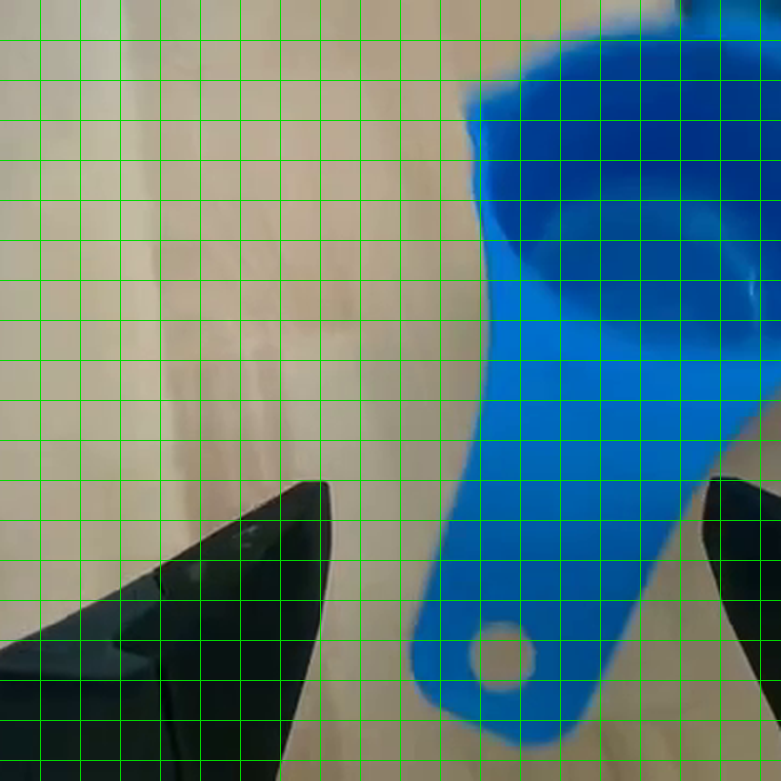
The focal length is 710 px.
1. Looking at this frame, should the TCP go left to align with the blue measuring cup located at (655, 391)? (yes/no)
No.
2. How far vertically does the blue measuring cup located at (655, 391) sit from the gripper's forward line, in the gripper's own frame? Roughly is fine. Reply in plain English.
2 cm up in the wrist view.
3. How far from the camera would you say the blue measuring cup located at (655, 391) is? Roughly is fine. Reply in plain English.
11 cm.
